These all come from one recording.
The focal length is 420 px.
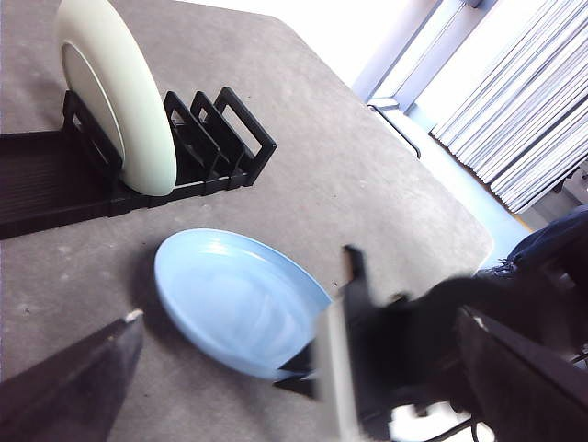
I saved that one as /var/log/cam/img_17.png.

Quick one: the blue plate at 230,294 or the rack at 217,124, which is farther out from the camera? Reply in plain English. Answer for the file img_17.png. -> The rack is the farther one.
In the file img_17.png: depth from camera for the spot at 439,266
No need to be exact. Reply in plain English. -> Approximately 74 cm.
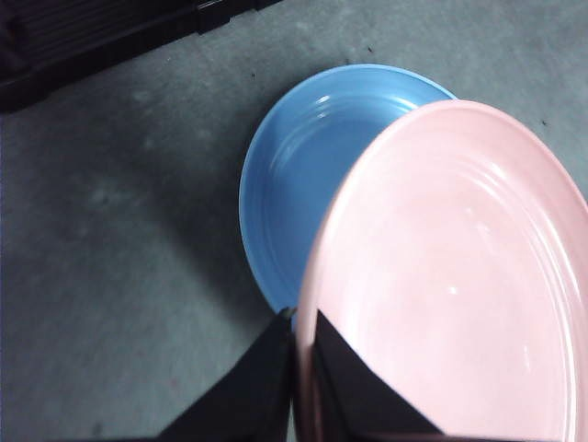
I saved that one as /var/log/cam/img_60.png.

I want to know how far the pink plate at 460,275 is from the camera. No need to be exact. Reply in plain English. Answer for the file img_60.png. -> Approximately 20 cm.
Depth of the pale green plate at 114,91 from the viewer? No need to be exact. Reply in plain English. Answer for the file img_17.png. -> I'd say 34 cm.
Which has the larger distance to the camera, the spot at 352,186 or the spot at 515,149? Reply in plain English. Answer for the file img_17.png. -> I think the spot at 515,149.
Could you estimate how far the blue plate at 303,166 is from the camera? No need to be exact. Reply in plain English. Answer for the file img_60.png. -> It's about 28 cm away.
